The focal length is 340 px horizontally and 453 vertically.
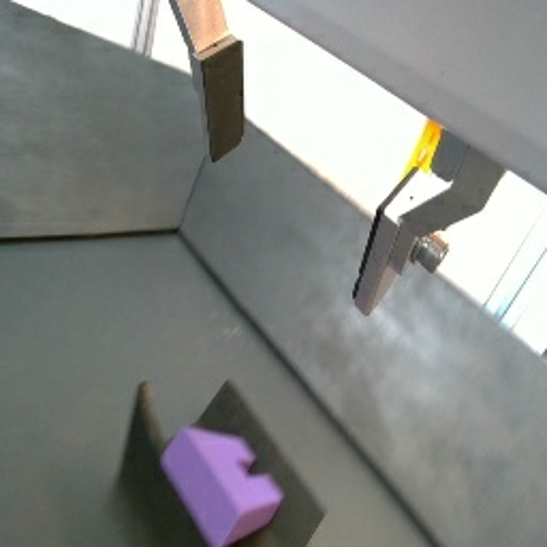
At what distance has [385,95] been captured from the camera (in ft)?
1.772

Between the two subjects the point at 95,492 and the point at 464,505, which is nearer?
the point at 95,492

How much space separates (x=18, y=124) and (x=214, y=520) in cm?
38.9

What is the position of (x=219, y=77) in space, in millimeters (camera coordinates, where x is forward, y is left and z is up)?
(137, 20, 61)

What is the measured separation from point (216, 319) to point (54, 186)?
22.9 centimetres

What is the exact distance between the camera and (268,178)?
0.542m

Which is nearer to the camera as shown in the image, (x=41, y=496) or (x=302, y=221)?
(x=41, y=496)

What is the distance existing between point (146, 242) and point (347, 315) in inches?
11.55

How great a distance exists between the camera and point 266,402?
0.370m

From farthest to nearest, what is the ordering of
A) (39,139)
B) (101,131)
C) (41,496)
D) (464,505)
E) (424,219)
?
1. (101,131)
2. (39,139)
3. (464,505)
4. (41,496)
5. (424,219)

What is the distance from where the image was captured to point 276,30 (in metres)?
0.651

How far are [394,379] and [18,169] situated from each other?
0.465 metres

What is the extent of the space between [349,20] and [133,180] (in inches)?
18.07

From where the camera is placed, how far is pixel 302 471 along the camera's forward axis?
0.327m

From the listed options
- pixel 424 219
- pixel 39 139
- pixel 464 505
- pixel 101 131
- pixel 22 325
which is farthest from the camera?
pixel 101 131

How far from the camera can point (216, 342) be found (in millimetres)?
403

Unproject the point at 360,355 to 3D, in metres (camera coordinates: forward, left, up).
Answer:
(0.410, -0.114, -0.074)

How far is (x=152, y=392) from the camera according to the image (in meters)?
0.315

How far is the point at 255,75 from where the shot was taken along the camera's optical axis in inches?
26.72

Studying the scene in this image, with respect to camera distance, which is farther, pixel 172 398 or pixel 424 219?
pixel 172 398

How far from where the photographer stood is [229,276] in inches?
19.03

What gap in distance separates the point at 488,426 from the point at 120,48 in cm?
59.5

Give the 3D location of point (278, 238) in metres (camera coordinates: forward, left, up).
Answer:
(0.494, -0.017, 0.041)
